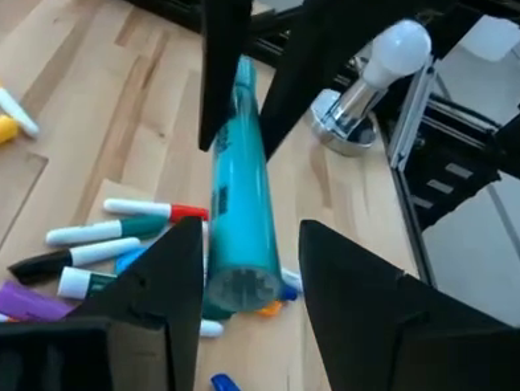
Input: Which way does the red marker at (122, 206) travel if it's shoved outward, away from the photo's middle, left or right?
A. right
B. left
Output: B.
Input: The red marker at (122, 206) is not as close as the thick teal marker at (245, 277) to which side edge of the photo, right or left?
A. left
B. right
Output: B.
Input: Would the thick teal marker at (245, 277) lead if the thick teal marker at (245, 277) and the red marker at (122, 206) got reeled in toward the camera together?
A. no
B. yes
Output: B.
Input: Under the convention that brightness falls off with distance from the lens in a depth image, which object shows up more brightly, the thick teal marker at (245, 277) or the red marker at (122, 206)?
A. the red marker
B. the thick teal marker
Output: B.
